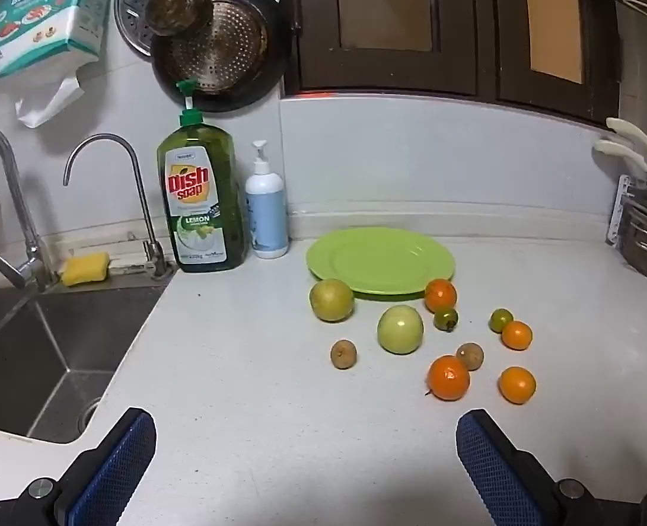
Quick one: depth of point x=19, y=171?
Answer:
Approximately 55.7 cm.
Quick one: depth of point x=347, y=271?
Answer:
Approximately 52.3 cm.
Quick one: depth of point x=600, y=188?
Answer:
Approximately 62.1 cm.
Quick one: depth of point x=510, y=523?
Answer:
Approximately 6.3 cm.
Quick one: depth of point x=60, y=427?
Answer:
Approximately 49.0 cm.
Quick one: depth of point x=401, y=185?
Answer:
Approximately 62.9 cm.
